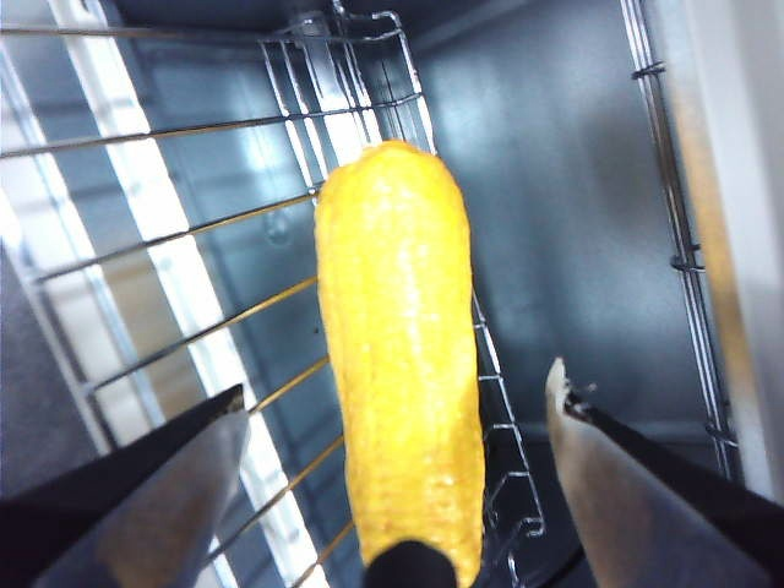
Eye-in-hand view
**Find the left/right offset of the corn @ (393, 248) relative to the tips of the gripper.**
Left by 0.2 centimetres.

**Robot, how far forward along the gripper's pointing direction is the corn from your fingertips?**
About 2.4 centimetres.

